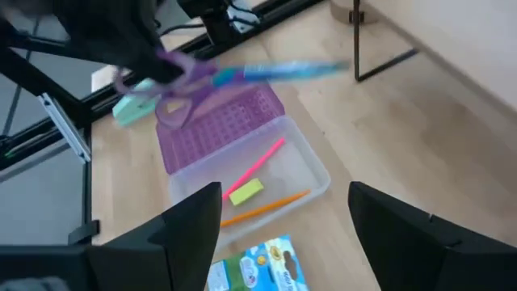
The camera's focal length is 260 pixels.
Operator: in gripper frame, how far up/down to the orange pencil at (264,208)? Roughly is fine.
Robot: It's 15 centimeters down.
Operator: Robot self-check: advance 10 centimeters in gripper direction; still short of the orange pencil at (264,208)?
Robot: yes
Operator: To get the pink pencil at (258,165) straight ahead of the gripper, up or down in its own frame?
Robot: It's down in the gripper's frame.
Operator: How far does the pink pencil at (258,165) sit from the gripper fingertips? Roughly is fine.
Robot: The gap is 30 centimeters.
